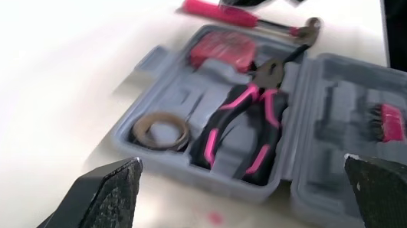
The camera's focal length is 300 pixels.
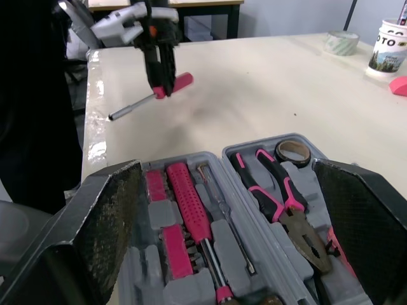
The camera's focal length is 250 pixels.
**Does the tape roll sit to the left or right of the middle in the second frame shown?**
Right

